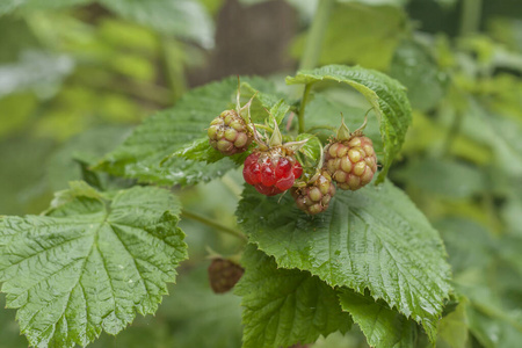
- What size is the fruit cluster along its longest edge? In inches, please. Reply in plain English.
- Based on the photo, the length of the fruit cluster is estimated at 1.7 inches.
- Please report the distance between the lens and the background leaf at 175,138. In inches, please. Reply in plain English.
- The distance from the camera to the background leaf at 175,138 comes out to 10.4 inches.
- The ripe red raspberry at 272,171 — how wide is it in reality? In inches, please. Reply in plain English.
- The breadth of the ripe red raspberry at 272,171 is about 0.6 inches.
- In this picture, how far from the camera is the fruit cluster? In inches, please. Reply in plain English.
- From the viewpoint of this photo, the fruit cluster is 8.0 inches away.
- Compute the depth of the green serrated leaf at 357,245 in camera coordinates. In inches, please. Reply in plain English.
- The image puts the green serrated leaf at 357,245 at a depth of 8.8 inches.
